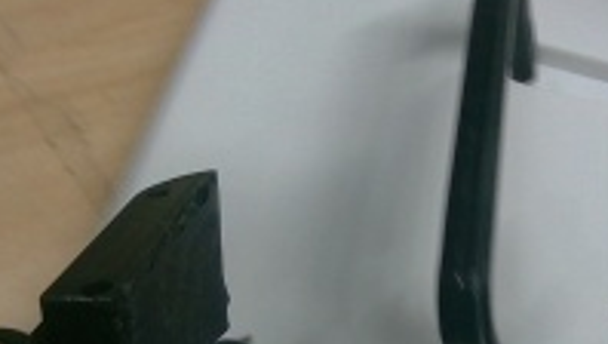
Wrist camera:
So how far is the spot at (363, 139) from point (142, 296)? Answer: Around 9.8 centimeters
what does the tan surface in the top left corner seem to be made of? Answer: looks like wood
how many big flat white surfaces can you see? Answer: just one
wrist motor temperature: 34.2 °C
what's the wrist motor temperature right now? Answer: 34.2 °C
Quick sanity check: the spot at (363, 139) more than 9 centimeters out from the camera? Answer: Yep
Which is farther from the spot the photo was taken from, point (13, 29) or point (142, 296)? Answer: Point (13, 29)
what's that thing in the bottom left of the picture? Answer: a black blocky piece with a slanted top, probably a gripper finger
